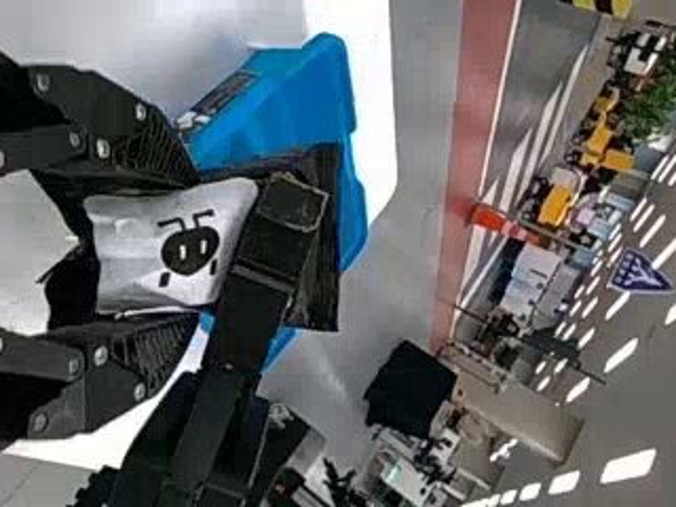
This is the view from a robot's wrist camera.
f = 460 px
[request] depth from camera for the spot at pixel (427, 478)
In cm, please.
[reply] Maybe 728.8 centimetres.
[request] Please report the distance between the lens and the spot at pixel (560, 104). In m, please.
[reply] Its depth is about 6.304 metres.
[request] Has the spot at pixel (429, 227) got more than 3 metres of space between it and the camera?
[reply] Yes.
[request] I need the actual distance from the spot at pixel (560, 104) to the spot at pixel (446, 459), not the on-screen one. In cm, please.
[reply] My estimate is 572.2 centimetres.
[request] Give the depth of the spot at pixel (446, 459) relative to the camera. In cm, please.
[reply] That's 740.9 centimetres.
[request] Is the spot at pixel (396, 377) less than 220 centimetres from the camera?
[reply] No.
